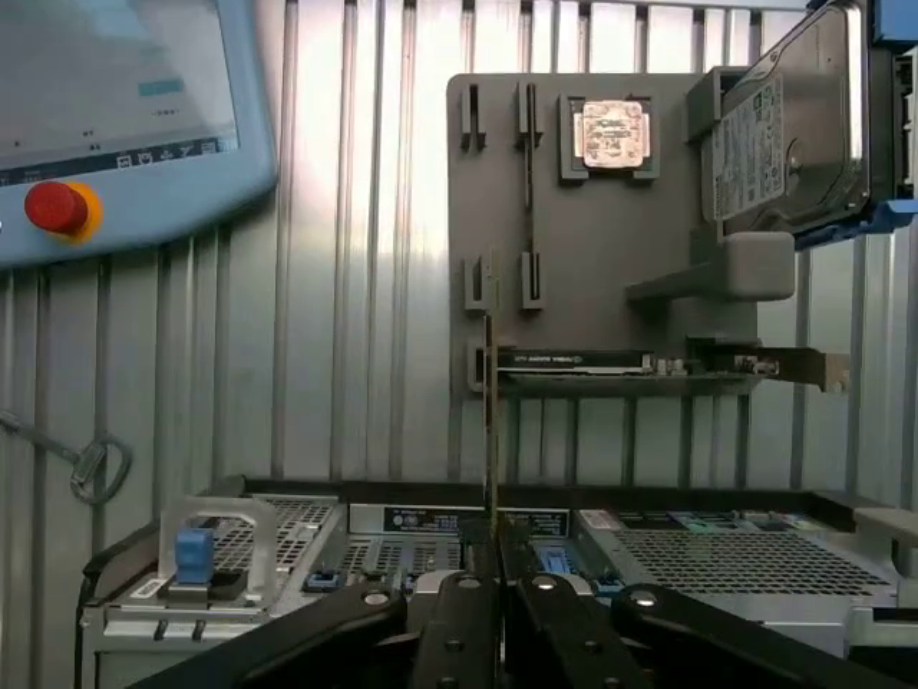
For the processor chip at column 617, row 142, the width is 4.2 centimetres.
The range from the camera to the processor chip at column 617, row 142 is 36.2 centimetres.
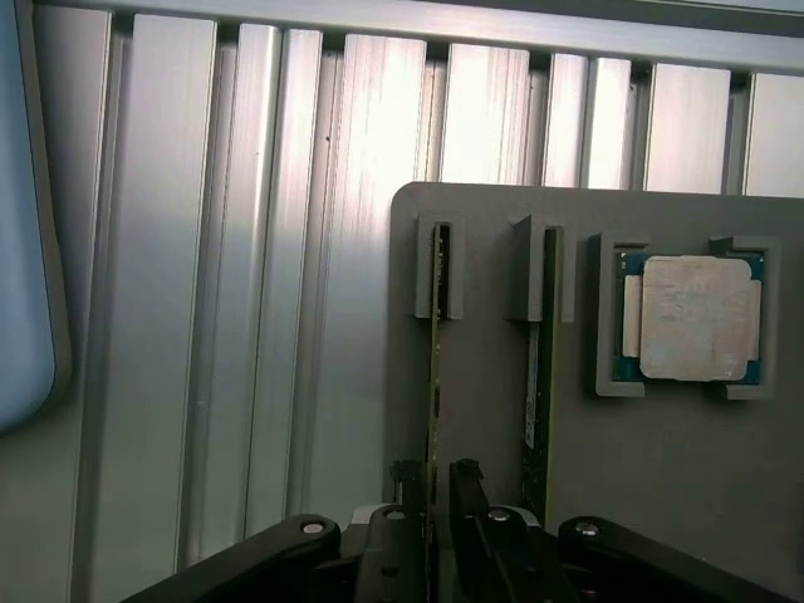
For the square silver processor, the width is 4.1 centimetres.
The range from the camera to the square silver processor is 17.0 centimetres.
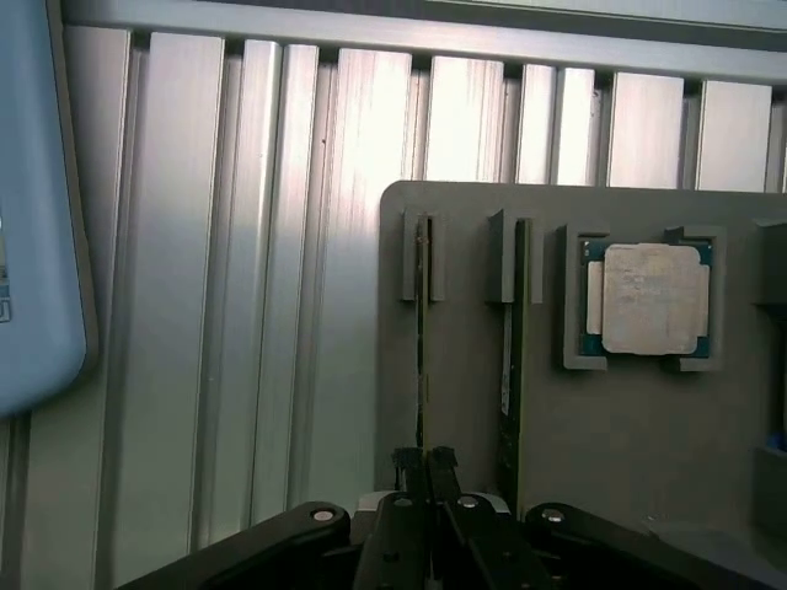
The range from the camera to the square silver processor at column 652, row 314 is 18.8 centimetres.
